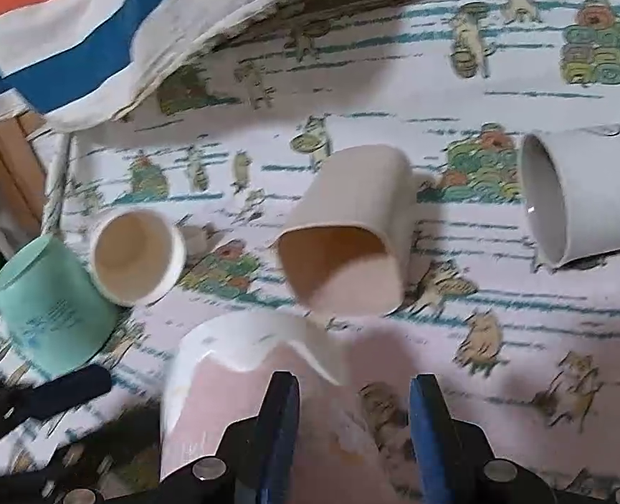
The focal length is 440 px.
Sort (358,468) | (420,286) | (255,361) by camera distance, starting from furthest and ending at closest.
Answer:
(420,286), (255,361), (358,468)

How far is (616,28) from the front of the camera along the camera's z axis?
20.3 cm

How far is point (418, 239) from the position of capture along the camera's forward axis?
301 millimetres

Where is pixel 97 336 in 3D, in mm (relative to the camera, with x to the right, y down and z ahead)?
(-170, 64, 316)

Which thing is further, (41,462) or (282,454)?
(41,462)

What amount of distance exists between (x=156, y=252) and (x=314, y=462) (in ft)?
0.932

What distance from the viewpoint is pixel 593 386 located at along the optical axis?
0.549ft

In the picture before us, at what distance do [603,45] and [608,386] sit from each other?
21.1 centimetres

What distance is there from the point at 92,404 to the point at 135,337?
0.212 feet

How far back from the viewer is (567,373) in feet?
0.587

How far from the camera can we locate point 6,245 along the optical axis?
118.6cm

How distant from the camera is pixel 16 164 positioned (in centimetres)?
119.1

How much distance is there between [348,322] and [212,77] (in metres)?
0.275

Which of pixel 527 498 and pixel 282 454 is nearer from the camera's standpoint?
pixel 527 498

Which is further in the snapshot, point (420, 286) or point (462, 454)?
point (420, 286)

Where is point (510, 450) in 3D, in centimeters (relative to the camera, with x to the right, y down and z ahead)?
(8.5, 8.5, 16.1)

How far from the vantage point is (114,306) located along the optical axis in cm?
34.6

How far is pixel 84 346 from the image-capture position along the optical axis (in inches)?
12.10

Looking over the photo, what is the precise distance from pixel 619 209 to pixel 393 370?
148mm

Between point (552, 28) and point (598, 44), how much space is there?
0.032 m

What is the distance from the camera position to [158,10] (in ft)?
0.827

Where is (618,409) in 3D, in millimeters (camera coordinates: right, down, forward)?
(137, 70, 152)

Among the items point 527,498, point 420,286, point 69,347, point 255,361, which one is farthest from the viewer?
point 69,347
